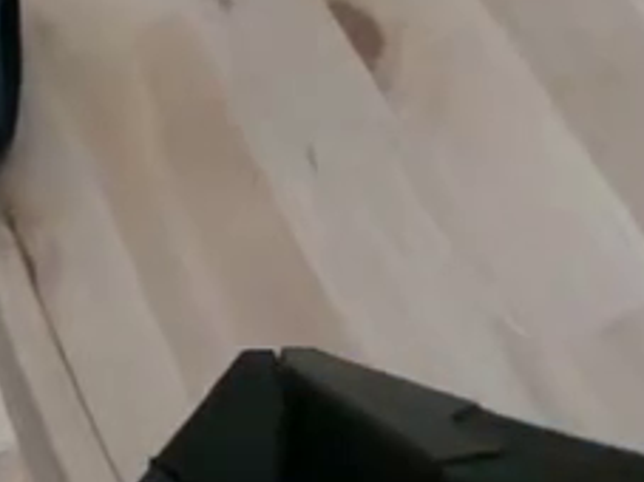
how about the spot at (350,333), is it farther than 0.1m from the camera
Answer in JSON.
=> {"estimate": true}
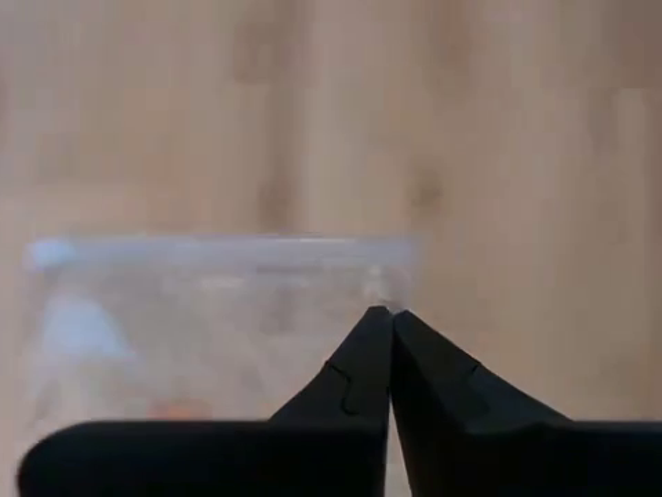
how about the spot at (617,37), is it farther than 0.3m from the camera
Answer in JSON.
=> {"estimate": false}
